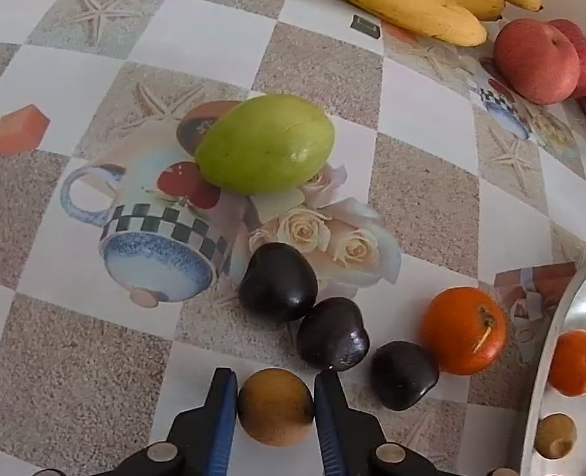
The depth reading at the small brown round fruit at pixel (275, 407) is 4.4 in.
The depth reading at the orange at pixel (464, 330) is 5.3 in.
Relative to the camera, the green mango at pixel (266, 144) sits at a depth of 5.3 in.
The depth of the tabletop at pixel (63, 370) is 4.6 in.
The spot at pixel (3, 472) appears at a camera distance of 3.7 in.
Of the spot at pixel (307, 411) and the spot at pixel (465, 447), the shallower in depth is the spot at pixel (307, 411).
